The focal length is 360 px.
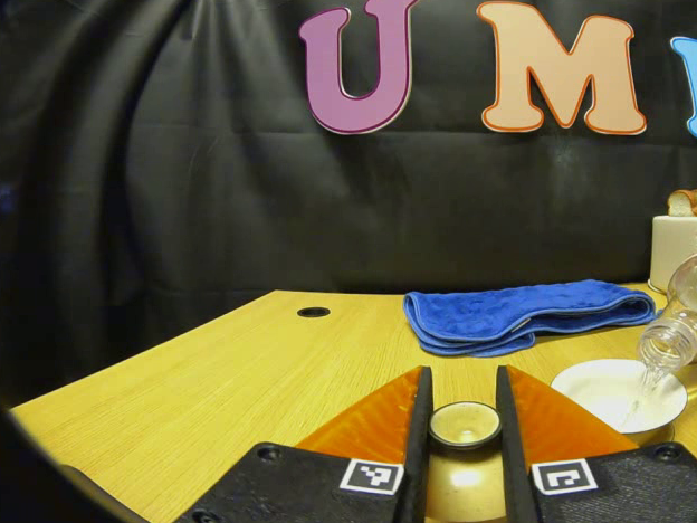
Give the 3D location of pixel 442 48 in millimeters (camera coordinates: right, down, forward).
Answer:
(152, -458, 551)

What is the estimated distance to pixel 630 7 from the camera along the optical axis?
0.407 m

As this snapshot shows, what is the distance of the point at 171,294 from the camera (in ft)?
2.356

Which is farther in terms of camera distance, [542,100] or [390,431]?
[542,100]

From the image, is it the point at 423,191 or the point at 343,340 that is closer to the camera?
the point at 343,340

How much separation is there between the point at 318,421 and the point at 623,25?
3.042 ft

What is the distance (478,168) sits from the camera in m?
0.592

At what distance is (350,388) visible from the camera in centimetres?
31.9

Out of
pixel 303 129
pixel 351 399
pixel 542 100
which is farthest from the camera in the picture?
pixel 303 129

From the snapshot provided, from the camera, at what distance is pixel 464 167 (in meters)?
0.600

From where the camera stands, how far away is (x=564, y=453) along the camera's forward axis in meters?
0.075

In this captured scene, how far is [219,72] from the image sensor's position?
0.632 meters

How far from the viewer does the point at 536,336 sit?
0.398 metres

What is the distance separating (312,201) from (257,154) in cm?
15.9

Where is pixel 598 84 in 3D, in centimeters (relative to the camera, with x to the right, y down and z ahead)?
(45.8, -38.6, 47.9)

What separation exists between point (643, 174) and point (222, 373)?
2.569 ft

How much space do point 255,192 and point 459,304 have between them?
1.528 ft

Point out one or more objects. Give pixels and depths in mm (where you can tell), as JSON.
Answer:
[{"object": "open white teacup", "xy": [617, 392], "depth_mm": 154}, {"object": "white toaster", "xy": [684, 240], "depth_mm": 385}, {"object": "tilted bottle", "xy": [695, 307]}, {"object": "tan teacup lid", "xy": [466, 485]}, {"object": "wooden table", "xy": [252, 374], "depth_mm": 348}, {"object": "folded blue towel", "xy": [523, 314], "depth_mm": 390}]
